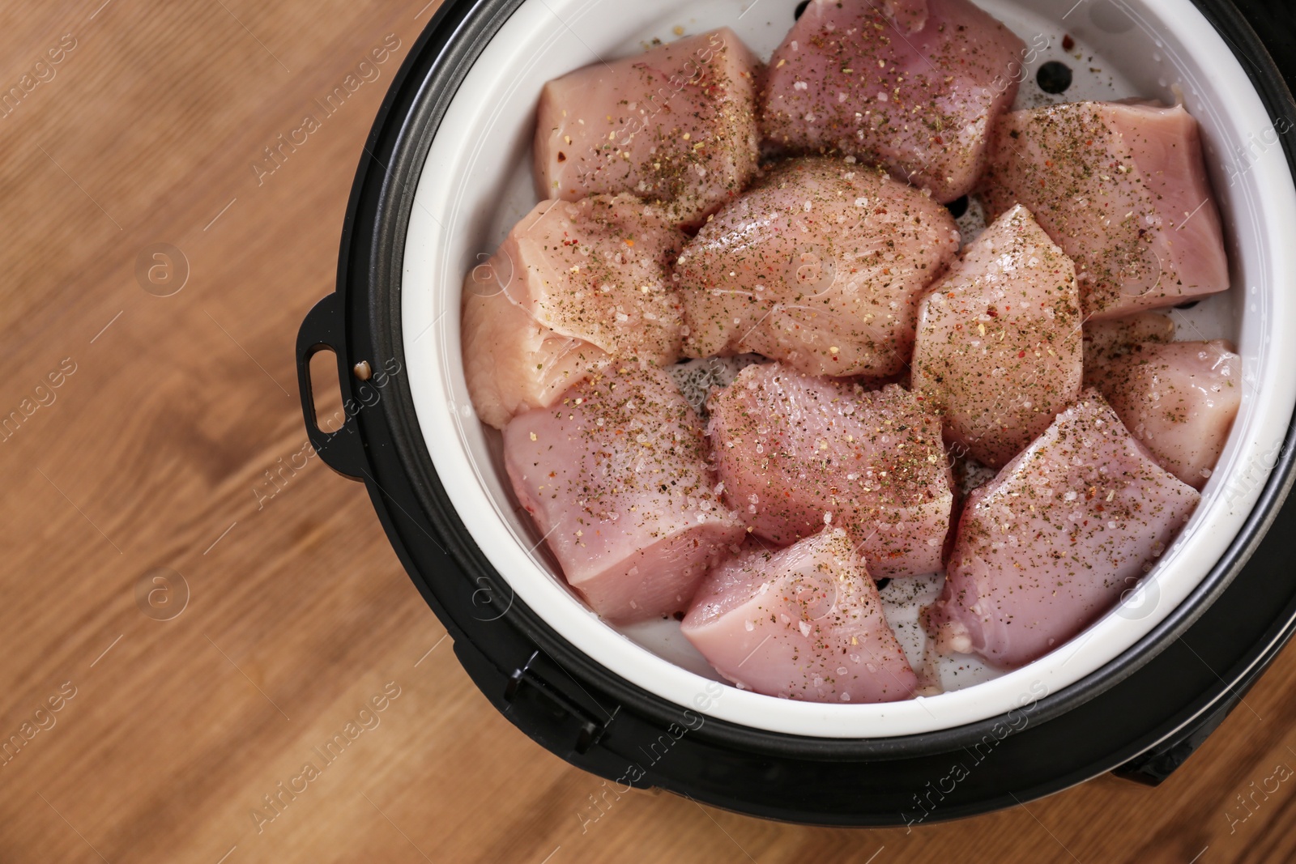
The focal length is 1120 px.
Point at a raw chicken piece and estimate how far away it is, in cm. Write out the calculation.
Position in the image: (816, 270)
Edge pixels: (686, 300), (958, 233)
Apparent size = √((958 − 686)² + (300 − 233)²) = 280 px
Real size ≈ 6.9 cm
Depth = focal length × real size / apparent size = 1120 × 6.9 / 280 = 27.6 cm
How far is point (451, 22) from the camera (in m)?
0.257
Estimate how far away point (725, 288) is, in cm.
27.6
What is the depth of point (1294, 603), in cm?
24.8
